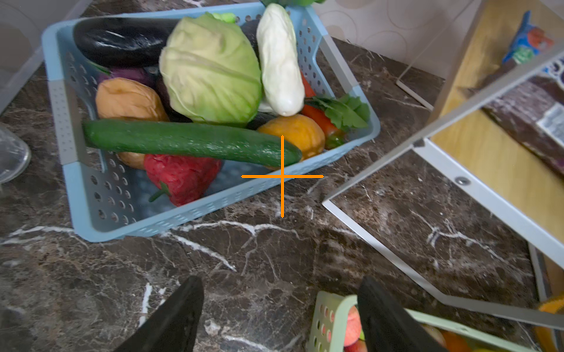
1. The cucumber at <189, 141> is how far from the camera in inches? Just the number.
6.7
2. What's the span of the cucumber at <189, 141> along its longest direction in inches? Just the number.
7.7
